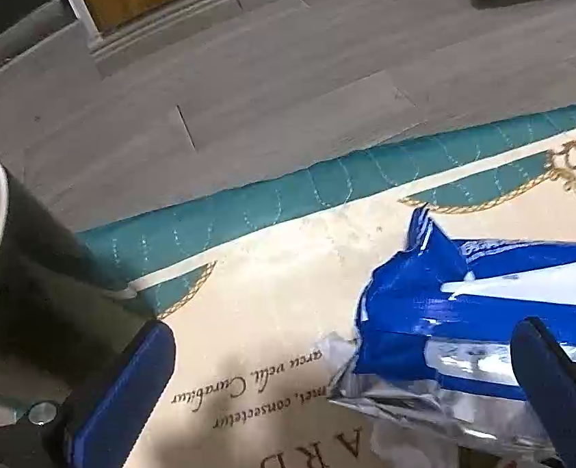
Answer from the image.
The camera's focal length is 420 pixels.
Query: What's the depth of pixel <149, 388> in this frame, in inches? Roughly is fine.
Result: 4 inches
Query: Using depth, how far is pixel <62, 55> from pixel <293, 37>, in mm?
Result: 555 millimeters
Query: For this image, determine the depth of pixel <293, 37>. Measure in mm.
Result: 667 millimeters
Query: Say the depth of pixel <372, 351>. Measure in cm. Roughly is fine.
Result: 14 centimeters
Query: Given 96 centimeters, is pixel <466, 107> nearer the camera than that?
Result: yep
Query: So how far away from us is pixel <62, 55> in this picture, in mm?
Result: 806 millimeters
